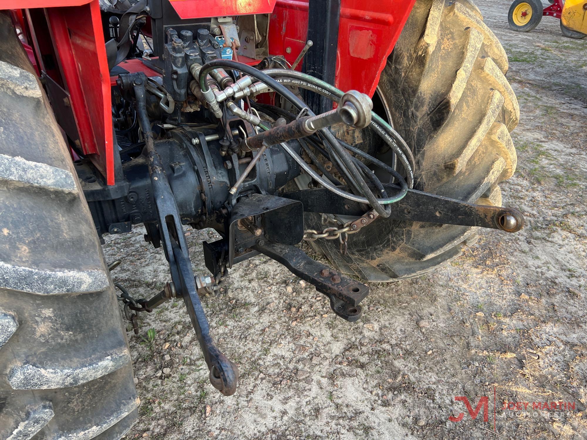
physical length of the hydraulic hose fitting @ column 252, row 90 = 0.09 meters.
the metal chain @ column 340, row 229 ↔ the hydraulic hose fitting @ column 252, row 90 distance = 0.58 meters.
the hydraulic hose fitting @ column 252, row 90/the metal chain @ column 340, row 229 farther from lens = The metal chain.
